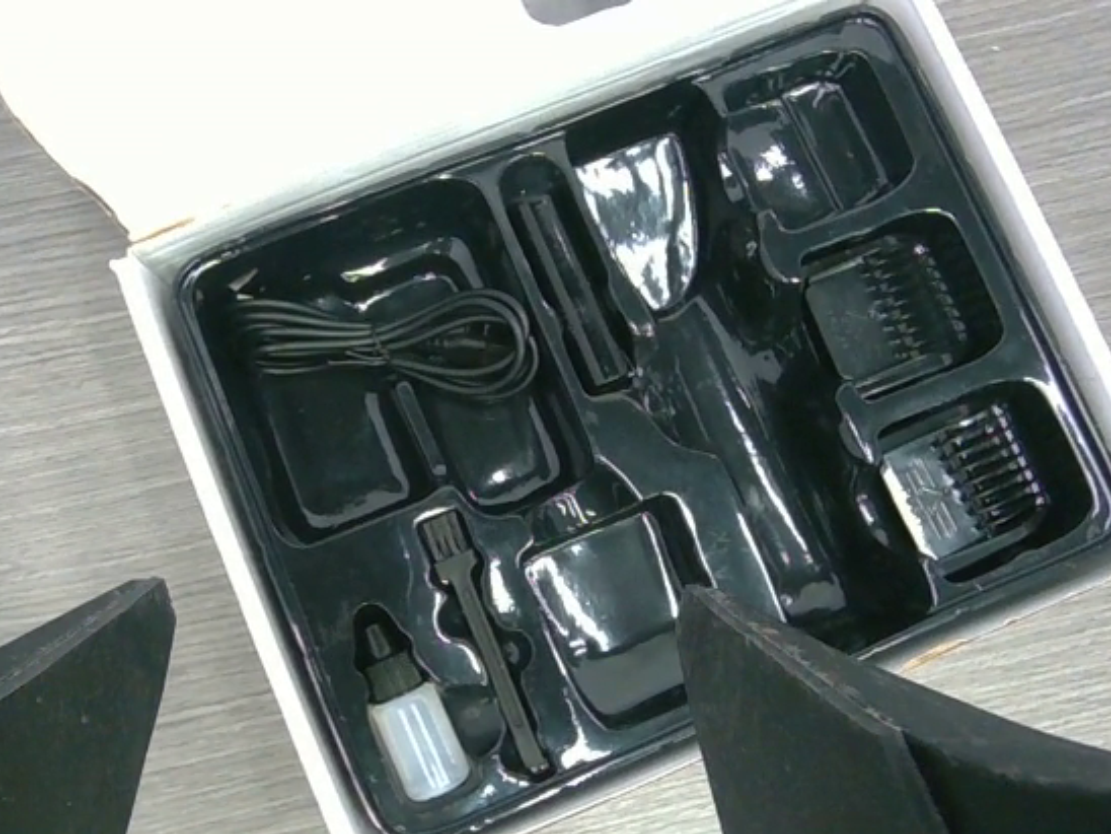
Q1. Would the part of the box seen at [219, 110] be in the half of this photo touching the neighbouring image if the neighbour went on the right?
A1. No

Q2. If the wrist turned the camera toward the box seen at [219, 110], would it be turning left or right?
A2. Left

